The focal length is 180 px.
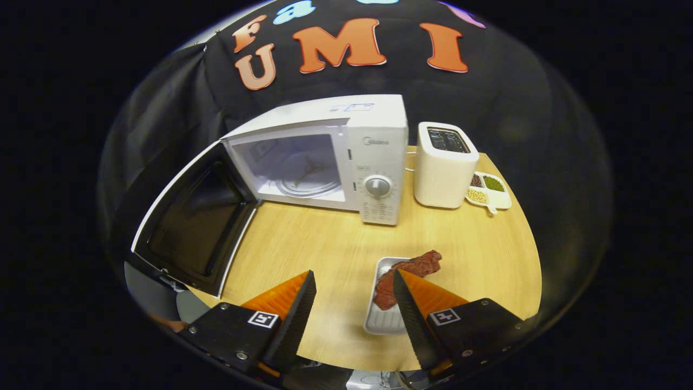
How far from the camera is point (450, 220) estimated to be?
369 millimetres

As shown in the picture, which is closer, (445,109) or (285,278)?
(285,278)

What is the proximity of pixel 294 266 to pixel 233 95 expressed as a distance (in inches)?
42.08

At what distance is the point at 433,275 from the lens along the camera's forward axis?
11.00 inches

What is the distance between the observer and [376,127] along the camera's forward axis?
0.671 ft

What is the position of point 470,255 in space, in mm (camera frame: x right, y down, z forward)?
(247, 127, 293)

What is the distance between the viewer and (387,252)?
334 millimetres

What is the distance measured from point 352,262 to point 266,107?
899 millimetres

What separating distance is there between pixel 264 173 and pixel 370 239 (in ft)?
1.255

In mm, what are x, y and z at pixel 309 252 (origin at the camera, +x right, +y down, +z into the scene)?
(-90, 122, 354)

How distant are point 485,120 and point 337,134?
0.646m

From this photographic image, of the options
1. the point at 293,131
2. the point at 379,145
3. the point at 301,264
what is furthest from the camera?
the point at 301,264

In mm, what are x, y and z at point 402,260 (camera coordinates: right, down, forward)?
(87, 115, 280)

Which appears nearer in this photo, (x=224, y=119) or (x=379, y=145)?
(x=379, y=145)

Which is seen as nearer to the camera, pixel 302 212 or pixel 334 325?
pixel 334 325

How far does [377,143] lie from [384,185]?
0.082 m

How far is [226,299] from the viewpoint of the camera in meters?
0.272

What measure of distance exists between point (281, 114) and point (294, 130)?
0.154m

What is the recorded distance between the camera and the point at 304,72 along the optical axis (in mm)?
518

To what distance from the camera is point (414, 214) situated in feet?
1.296

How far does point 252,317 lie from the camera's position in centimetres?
6.0

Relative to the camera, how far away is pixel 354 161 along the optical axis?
255mm

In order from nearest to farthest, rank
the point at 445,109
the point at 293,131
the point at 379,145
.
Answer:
the point at 379,145 → the point at 293,131 → the point at 445,109
